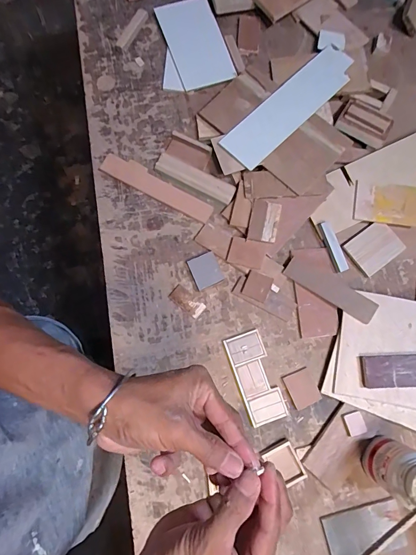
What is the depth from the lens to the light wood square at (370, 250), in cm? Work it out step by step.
Opposite edges: (354, 263), (393, 231)
Real span across the line of sight: about 9.7 cm
Span in pixels = sqrt((393 - 354)^2 + (263 - 231)^2) = 50 px
Focal length: about 350 px
Depth = focal length * real span / span in pixels = 350 * 9.7 / 50 = 67.9 cm
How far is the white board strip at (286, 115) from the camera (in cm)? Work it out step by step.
Opposite edges: (234, 158), (345, 54)
Real span across the line of sight: about 30.0 cm
Span in pixels = sqrt((345 - 234)^2 + (158 - 54)^2) = 152 px
Depth = focal length * real span / span in pixels = 350 * 30.0 / 152 = 69.1 cm
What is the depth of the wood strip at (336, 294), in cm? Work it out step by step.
Opposite edges: (289, 262), (374, 314)
Real span across the line of sight: about 18.4 cm
Span in pixels = sqrt((374 - 289)^2 + (314 - 262)^2) = 100 px
Depth = focal length * real span / span in pixels = 350 * 18.4 / 100 = 64.4 cm
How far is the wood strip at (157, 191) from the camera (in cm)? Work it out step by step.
Opposite edges: (103, 159), (211, 215)
Real span across the line of sight: about 23.6 cm
Span in pixels = sqrt((211 - 103)^2 + (215 - 159)^2) = 122 px
Depth = focal length * real span / span in pixels = 350 * 23.6 / 122 = 67.7 cm
